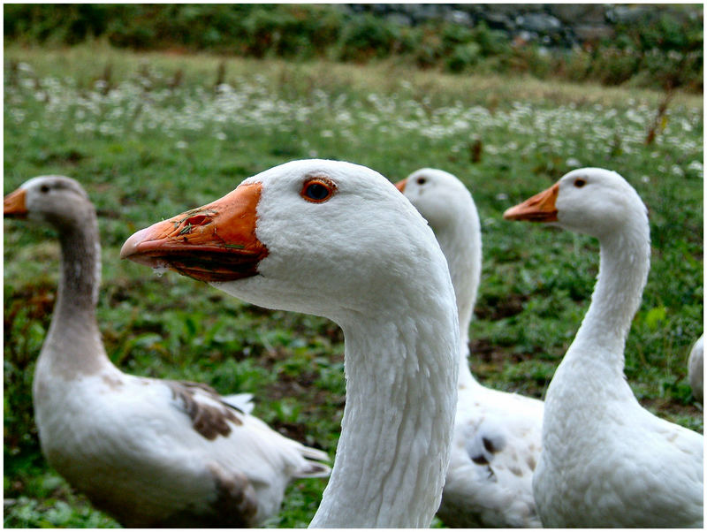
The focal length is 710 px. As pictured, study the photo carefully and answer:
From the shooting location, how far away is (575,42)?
7.19 m

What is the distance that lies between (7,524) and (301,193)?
2.92 m

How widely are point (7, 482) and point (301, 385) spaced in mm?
1838

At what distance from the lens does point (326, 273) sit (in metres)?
1.58

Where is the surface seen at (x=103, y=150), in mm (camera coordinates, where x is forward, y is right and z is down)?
(8797, -3078, -1422)

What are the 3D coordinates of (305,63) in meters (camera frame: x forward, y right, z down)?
(12.36, -0.83, -3.51)

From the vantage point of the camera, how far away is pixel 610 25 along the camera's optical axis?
21.9ft

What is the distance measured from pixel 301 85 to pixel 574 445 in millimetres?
9228

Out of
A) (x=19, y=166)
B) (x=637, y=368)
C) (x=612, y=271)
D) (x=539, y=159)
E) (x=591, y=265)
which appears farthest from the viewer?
(x=19, y=166)

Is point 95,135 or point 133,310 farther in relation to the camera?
point 95,135

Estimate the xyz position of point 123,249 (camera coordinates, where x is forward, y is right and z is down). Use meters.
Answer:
(1.59, -0.51, -0.04)

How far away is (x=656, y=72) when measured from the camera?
6.18m

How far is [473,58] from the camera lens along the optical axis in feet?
32.4

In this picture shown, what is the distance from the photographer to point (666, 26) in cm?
620

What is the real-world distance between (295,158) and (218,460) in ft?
16.9

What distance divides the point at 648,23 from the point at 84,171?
20.1ft

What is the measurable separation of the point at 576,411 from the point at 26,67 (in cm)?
1028

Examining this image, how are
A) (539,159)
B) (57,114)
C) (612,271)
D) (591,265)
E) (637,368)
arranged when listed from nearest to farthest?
(612,271) → (637,368) → (591,265) → (539,159) → (57,114)

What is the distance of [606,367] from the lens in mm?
2979

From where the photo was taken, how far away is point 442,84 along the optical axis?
10.1 m

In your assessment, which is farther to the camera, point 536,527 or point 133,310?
point 133,310

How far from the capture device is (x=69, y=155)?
8.66 metres

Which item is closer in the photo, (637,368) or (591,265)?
(637,368)
